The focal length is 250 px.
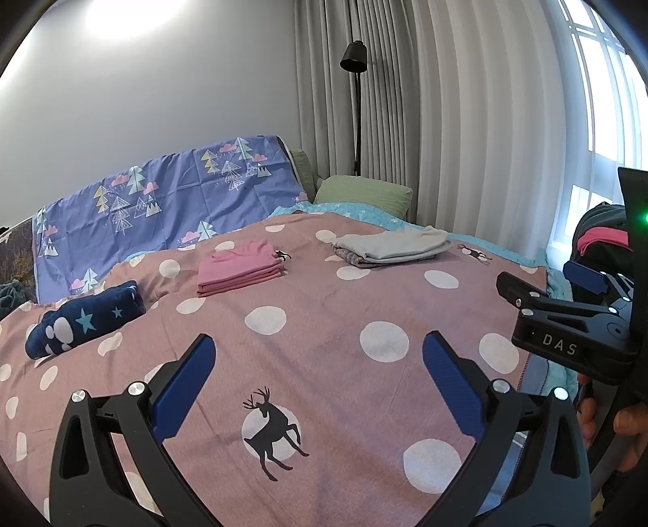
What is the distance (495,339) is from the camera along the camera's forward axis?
1.033 feet

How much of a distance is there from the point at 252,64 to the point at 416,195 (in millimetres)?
1312

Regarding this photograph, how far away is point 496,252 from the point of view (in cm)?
58.4

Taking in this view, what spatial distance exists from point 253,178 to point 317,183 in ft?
1.521

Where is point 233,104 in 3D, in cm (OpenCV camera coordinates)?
(-53.2, -96.7, 121.8)

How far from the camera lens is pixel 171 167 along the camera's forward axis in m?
0.994

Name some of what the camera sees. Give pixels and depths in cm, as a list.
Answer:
- pale pleated curtains (466, 122): 82.5 cm
- green pillow (365, 193): 113.8 cm
- black floor lamp (354, 57): 81.7 cm

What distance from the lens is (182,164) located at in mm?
1032

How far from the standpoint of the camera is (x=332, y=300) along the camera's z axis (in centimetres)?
44.4

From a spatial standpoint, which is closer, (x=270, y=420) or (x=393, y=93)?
(x=270, y=420)

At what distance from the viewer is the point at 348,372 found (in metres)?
0.313

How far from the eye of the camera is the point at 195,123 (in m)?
1.116

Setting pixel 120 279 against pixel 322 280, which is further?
pixel 120 279

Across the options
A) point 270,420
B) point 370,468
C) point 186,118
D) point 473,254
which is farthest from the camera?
point 186,118

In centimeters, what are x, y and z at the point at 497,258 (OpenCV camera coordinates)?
(46.5, -1.6, 54.2)

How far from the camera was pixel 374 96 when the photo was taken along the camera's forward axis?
1.048 meters

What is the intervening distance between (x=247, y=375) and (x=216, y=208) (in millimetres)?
978

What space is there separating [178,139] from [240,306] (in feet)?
3.829
